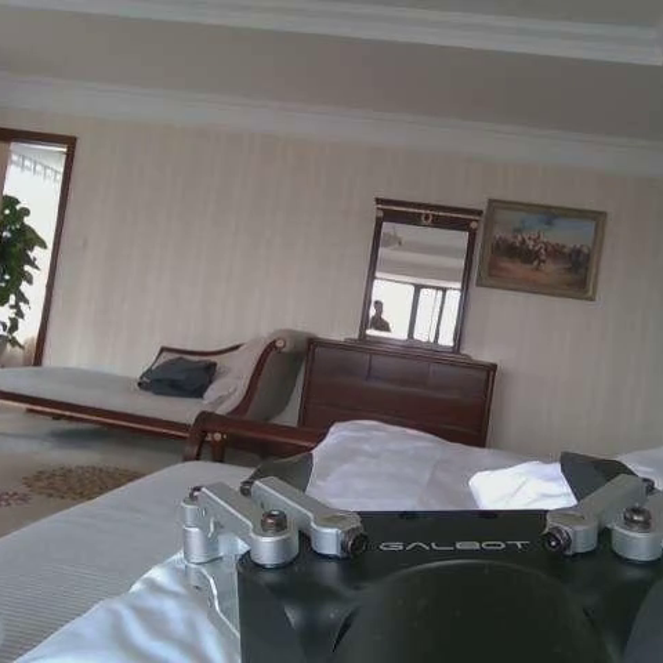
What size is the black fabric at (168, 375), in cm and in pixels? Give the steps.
Physical span ≈ 43.2 cm
Edge pixels: (143, 373), (212, 379)
Span in pixels = sqrt((212 - 143)^2 + (379 - 373)^2) = 69 px
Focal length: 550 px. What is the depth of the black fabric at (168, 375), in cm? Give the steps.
Distance = focal length * physical span / span in pixels = 550 * 43.2 / 69 = 344.3 cm
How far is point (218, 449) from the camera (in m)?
3.136
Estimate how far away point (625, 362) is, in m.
3.653
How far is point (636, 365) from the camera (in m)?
3.645
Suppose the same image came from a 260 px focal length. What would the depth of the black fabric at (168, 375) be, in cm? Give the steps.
Distance = focal length * physical span / span in pixels = 260 * 43.2 / 69 = 162.8 cm
